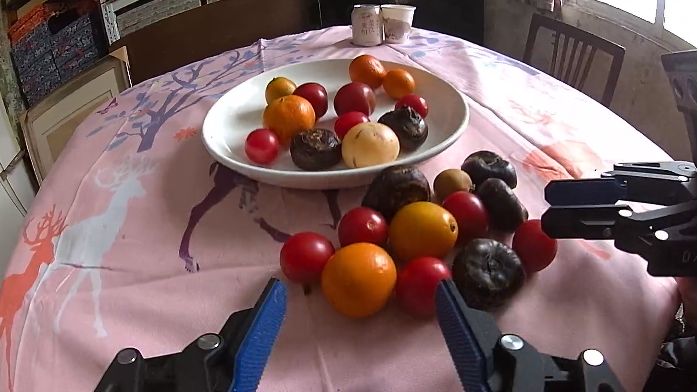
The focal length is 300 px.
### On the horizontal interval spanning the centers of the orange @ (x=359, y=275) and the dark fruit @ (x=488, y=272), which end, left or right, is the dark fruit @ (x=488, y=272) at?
Right.

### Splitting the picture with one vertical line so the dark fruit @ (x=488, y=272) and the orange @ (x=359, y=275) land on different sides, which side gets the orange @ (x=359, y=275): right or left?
Left.

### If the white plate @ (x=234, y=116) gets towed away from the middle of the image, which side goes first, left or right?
Left.

